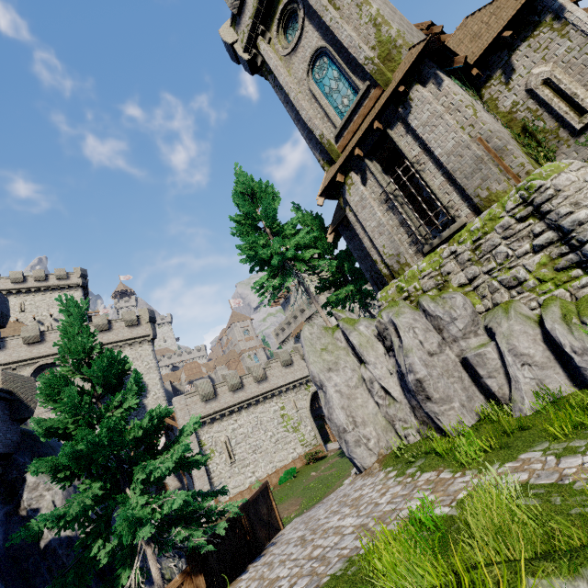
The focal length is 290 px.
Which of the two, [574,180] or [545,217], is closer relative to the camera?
[574,180]

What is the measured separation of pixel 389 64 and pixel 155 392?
35335 mm

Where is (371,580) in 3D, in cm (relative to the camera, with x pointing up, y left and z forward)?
(-355, -96, 365)

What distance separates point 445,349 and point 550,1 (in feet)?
39.6

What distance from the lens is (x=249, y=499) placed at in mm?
11398

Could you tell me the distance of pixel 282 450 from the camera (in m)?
30.5

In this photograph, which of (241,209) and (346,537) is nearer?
(346,537)

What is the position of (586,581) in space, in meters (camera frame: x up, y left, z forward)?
(-2.21, -2.26, 2.27)

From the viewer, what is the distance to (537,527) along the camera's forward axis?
11.2ft

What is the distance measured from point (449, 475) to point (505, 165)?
870 centimetres

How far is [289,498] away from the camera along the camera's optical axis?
21.6m

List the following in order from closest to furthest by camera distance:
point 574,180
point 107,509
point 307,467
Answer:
point 574,180, point 107,509, point 307,467

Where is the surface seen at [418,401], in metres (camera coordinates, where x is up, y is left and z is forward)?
(-3.07, -3.58, 8.45)

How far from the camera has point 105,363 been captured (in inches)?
379

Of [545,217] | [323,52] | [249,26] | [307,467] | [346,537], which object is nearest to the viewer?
[346,537]

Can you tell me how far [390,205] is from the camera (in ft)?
39.8

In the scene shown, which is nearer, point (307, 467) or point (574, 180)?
point (574, 180)

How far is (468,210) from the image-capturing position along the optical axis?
9867mm

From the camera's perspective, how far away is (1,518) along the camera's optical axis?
32.8 feet

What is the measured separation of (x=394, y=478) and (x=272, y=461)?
25.7 m

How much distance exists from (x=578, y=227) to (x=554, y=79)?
21.5 ft

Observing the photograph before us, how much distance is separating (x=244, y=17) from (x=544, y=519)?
24.4m

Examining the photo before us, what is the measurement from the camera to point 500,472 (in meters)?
5.04
